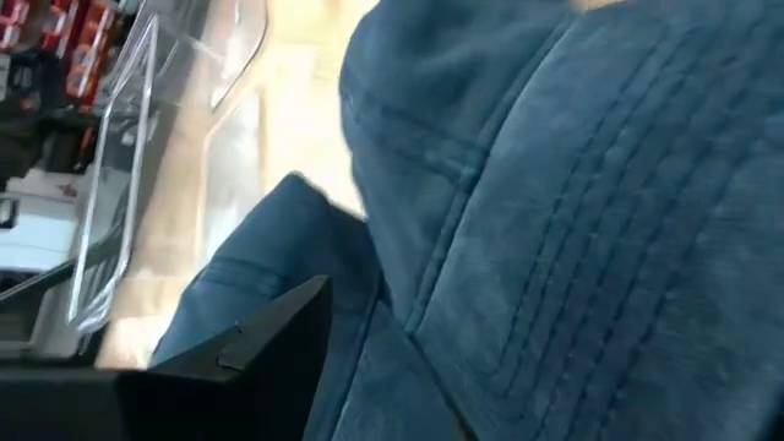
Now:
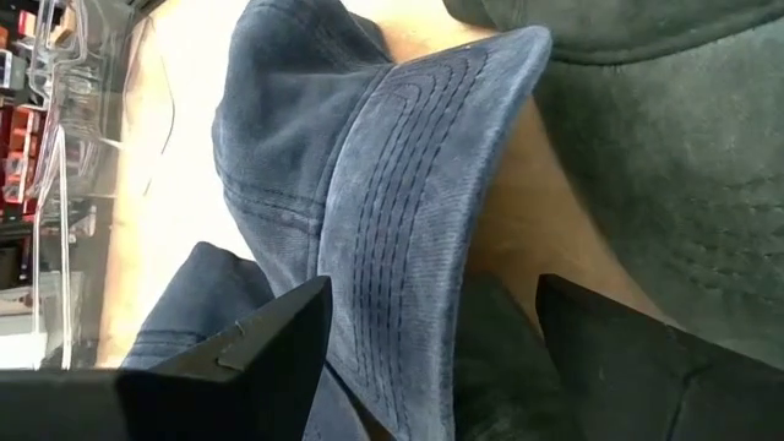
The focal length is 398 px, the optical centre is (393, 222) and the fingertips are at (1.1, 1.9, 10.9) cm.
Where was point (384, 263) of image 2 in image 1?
[624, 241]
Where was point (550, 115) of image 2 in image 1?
out of view
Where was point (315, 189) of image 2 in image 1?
[478, 130]
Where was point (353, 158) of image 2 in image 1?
[554, 97]
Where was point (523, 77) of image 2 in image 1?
out of view
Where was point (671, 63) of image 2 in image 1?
out of view
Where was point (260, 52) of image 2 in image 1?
out of view
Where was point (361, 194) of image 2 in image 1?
[576, 141]
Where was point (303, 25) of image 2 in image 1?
out of view
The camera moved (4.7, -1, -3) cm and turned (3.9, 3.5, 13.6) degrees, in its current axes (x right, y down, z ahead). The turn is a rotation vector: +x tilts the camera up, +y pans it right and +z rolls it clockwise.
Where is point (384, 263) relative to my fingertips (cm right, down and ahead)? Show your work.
Match in image 1: (624, 241)
Lens distortion: small
With the camera's turn undone = (624, 241) rotated by (-3.9, -3.5, -13.6) degrees = (594, 217)
Parallax in x = 594 - 384 = 210 px
Pixels from centre = 594 - 393 = 201 px
Depth = (focal length · move right - pixels from centre · move ahead) / parallax = (398 · 4.7 - 201 · (-3)) / 210 = (1870.6 - (-603)) / 210 = 2473.6 / 210 = 11.8 cm
Right of the camera = (x - centre x) · depth / focal length = (384 - 393) · 11.8 / 398 = -0.3 cm
Down from the camera = (y - centre y) · depth / focal length = (263 - 222) · 11.8 / 398 = 1.2 cm
Offset = (right, down, depth) - fingertips = (-0.3, 1.2, 11.8) - (1.1, 1.9, 10.9) = (-1.4, -0.7, 0.9) cm
Is that point where the fingertips would close? maybe
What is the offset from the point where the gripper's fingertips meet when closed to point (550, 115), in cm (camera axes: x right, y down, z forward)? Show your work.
Match in image 1: out of view, so can't triangulate
Depth ≈ 13.7 cm
Right of the camera = (x - centre x) · depth / focal length = (550 - 393) · 13.7 / 398 = 5.4 cm
Down from the camera = (y - centre y) · depth / focal length = (115 - 222) · 13.7 / 398 = -3.7 cm
Offset = (right, down, depth) - fingertips = (5.4, -3.7, 13.7) - (1.1, 1.9, 10.9) = (4.3, -5.6, 2.8) cm
Is that point where the fingertips would close? no
